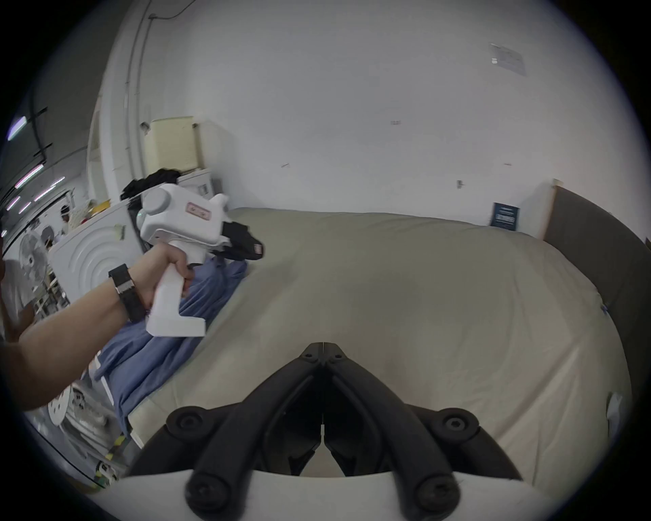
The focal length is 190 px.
How far back from the lens is the surface at (x=298, y=239)? Roughly is fine. -> The surface at (x=298, y=239) sits about 711 mm away.
I want to know how far the surface at (x=308, y=126) is from the surface at (x=479, y=223). Roughly is fine. -> Estimated: 1072 mm.
What's the camera's distance to the surface at (x=319, y=121)? Roughly is fine. -> Roughly 862 mm from the viewpoint.
I want to know how far the surface at (x=368, y=237) is from the camera. Roughly is fine. -> I'd say 678 mm.
Could you figure out which of the surface at (x=462, y=271) and the surface at (x=308, y=126) is farther away? -> The surface at (x=308, y=126) is the farther one.
Give an estimate of the distance between the surface at (x=462, y=271) and the surface at (x=319, y=121). Roughly is fine. -> I'd say 974 mm.
